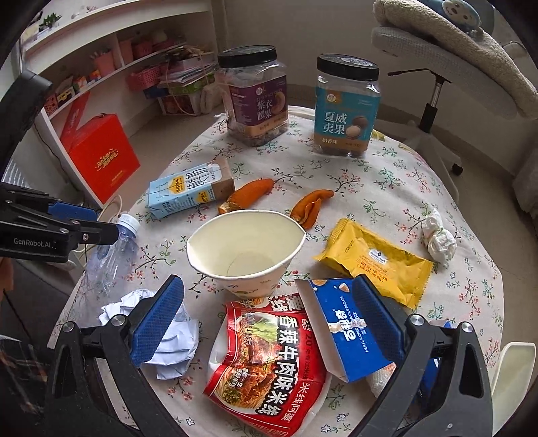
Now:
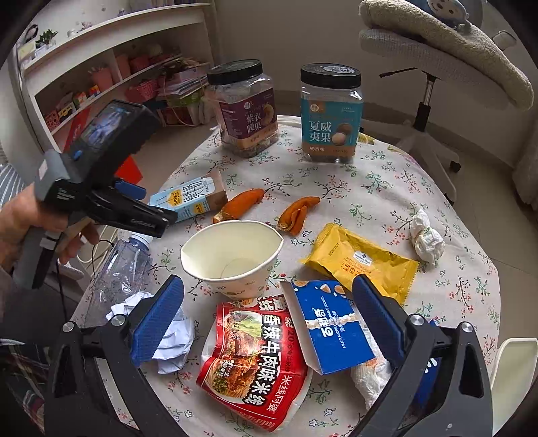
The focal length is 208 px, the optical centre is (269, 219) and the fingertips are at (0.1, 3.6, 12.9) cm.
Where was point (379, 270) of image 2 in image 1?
[394, 270]
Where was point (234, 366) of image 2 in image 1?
[248, 375]
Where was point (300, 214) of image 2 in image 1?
[314, 207]
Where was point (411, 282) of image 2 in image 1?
[426, 283]
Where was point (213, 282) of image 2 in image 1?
[224, 280]
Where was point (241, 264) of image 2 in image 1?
[254, 259]
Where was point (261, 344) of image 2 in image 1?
[277, 349]
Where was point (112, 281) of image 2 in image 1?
[105, 274]
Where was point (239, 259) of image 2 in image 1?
[252, 254]
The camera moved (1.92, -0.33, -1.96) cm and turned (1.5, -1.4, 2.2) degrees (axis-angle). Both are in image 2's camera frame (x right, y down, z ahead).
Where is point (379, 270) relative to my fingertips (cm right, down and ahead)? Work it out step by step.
Match in image 1: (394, 270)
Lens distortion: too large to triangulate
Depth ≈ 20.9 cm
Right of the camera ≈ 12.6 cm
Down from the camera ≈ 5.9 cm
Offset = (right, down, depth) - fingertips = (12.6, 5.9, 20.9) - (0.1, 3.6, 12.9) = (12.5, 2.3, 8.0) cm
Would the fingertips close on that exact spot? no
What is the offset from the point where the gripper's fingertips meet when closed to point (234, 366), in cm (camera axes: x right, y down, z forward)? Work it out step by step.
Match in image 1: (248, 375)
Lens distortion: too large to triangulate
Depth ≈ 12.5 cm
Right of the camera ≈ -2.6 cm
Down from the camera ≈ 11.0 cm
Offset = (right, down, depth) - fingertips = (-2.6, 11.0, 12.5) - (0.1, 3.6, 12.9) = (-2.7, 7.4, -0.4) cm
Would the fingertips close on that exact spot? no
